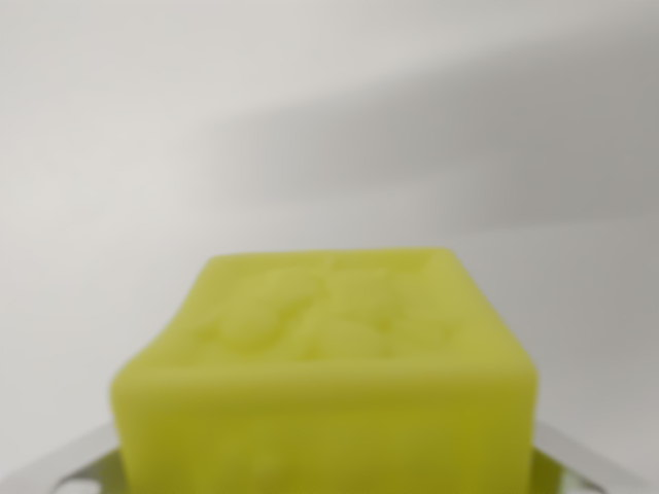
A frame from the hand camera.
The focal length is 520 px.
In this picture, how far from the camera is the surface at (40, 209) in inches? Around 9.4 in.
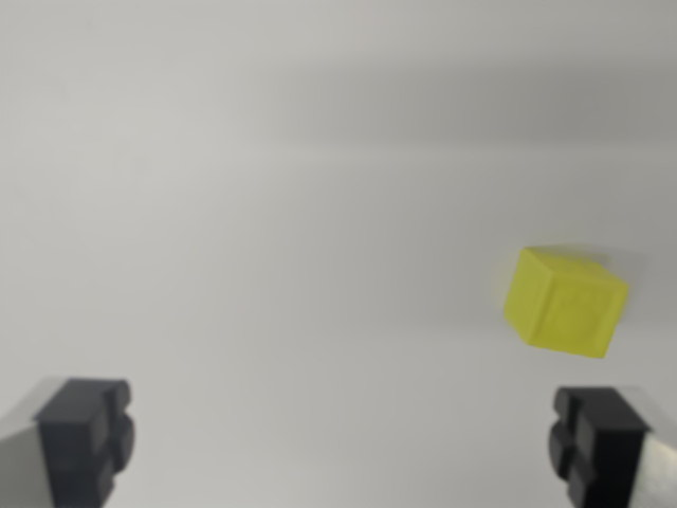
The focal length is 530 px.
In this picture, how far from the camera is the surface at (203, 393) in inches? Around 16.7 in.
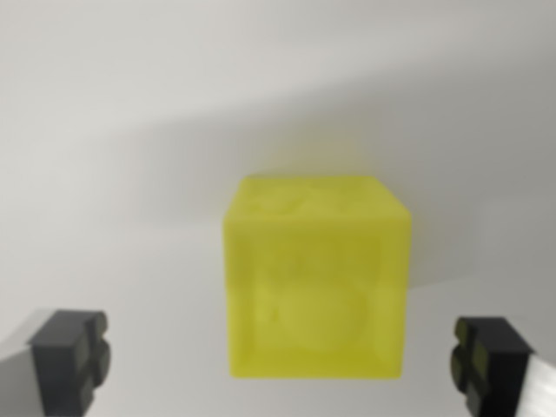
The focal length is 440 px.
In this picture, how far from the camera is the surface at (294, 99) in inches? Around 6.5 in.
